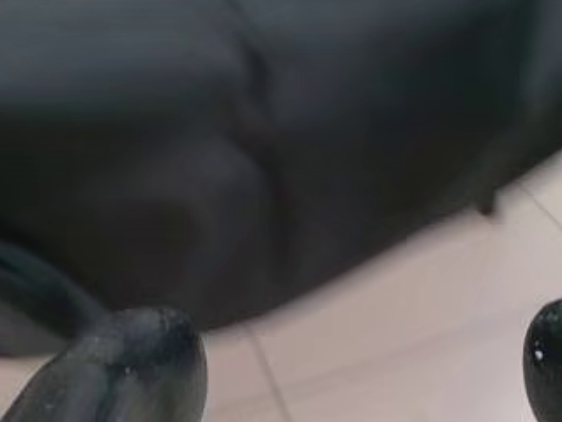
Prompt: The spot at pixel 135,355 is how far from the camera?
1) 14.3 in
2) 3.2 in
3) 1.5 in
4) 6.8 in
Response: 2

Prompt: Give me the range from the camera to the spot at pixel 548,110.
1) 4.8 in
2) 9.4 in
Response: 2

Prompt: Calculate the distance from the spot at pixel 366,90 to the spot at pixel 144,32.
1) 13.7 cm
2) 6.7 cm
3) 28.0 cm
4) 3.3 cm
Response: 2

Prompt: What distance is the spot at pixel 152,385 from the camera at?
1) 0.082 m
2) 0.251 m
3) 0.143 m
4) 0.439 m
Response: 1

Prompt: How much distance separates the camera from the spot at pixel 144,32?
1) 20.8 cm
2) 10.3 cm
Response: 1

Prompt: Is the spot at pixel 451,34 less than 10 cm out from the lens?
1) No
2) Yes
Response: 1

